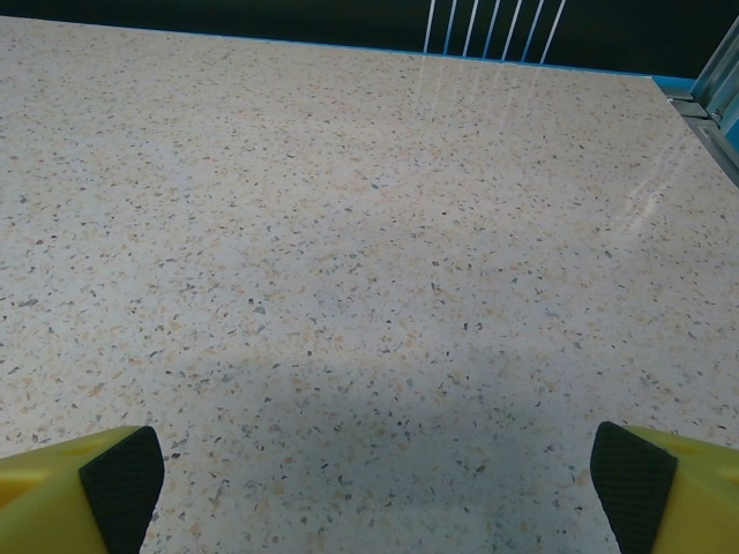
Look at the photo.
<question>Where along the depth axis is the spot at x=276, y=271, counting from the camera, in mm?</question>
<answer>222 mm</answer>
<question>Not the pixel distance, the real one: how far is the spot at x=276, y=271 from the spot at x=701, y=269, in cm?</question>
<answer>23.1 cm</answer>
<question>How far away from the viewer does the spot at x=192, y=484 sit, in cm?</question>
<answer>15.7 cm</answer>
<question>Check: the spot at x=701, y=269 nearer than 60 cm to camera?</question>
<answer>yes</answer>
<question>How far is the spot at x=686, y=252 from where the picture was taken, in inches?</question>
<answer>10.1 in</answer>
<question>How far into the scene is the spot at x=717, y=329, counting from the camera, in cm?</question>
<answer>22.2 cm</answer>
